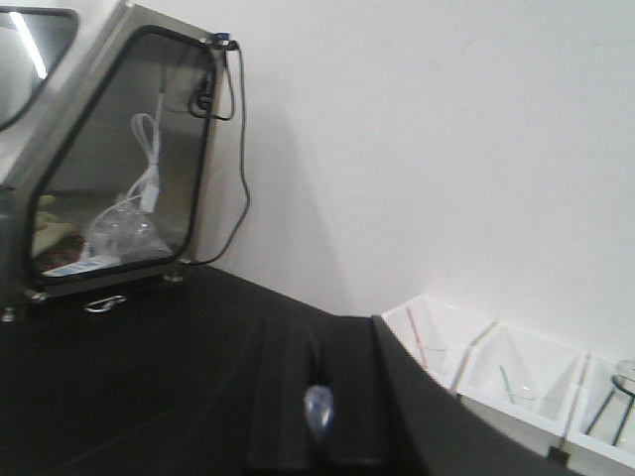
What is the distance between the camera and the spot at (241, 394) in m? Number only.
0.087

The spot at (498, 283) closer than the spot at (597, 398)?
No.

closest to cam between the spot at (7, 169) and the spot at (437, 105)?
spot at (7, 169)

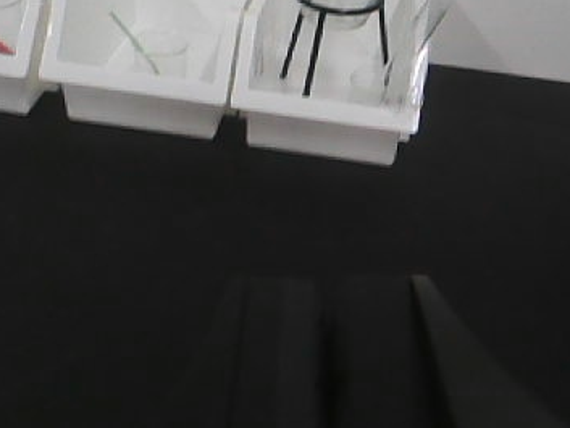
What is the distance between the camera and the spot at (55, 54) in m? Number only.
0.636

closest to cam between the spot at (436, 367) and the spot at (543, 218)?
spot at (436, 367)

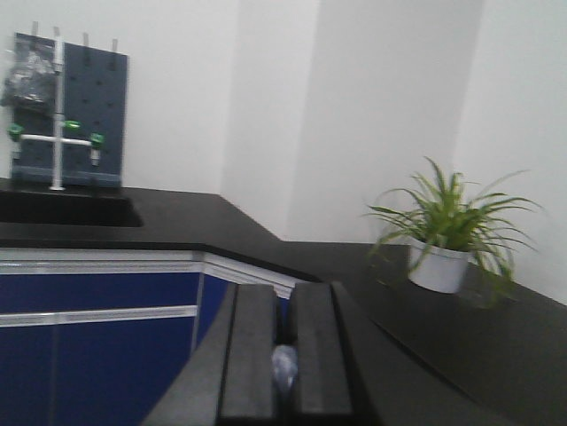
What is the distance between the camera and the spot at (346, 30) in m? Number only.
1.375

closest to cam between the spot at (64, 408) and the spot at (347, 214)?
spot at (64, 408)

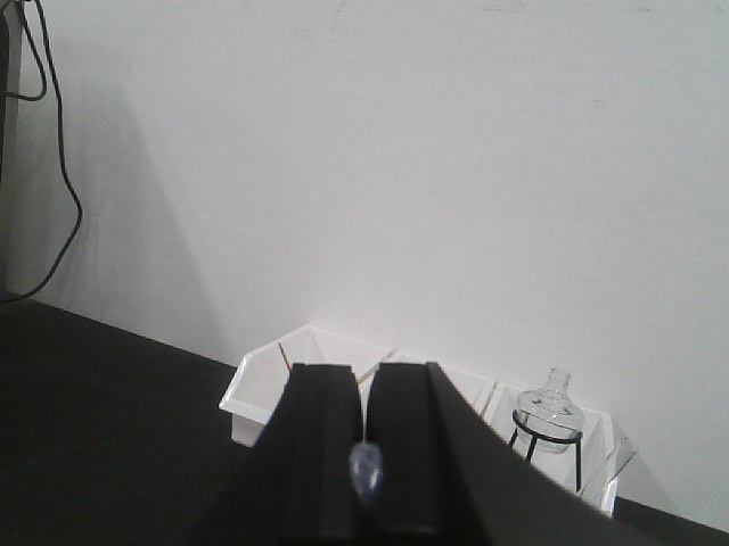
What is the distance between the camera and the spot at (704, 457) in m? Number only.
0.733

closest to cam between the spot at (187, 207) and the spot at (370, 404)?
spot at (370, 404)

